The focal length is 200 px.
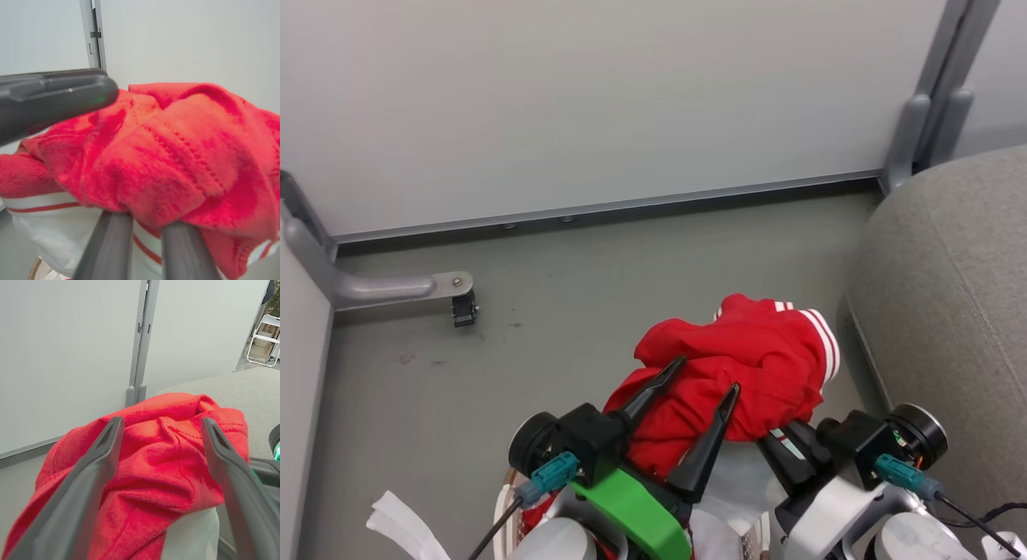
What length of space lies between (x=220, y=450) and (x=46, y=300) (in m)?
0.608

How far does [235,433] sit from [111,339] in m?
0.660

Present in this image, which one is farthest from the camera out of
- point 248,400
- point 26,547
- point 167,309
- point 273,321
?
point 273,321

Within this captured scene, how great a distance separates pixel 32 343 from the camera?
1.777 ft

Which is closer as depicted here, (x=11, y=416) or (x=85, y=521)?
(x=85, y=521)

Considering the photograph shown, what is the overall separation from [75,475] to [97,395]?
0.719 meters

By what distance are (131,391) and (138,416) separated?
0.749 metres

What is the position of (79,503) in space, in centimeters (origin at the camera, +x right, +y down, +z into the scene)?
(-2.0, 2.8, 6.8)

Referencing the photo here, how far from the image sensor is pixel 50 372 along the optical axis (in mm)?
615

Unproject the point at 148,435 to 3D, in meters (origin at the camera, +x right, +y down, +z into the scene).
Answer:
(0.006, 0.009, 0.114)

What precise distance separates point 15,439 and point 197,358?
938 millimetres

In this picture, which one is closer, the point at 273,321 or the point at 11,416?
the point at 11,416

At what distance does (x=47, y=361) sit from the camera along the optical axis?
1.942 ft

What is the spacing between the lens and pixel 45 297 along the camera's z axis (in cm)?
50.3

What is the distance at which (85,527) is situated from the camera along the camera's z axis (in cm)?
6.9

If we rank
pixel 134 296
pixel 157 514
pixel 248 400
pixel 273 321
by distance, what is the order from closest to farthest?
pixel 157 514
pixel 248 400
pixel 134 296
pixel 273 321

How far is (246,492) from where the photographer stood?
62 millimetres

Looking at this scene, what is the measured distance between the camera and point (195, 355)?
3.427ft

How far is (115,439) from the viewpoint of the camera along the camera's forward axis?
0.094 meters

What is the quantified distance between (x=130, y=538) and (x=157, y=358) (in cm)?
85.7

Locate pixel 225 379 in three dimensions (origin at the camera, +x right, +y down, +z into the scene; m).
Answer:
(0.332, -0.156, 0.714)

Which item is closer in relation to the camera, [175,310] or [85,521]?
[85,521]

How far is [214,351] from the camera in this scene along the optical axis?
1129 millimetres
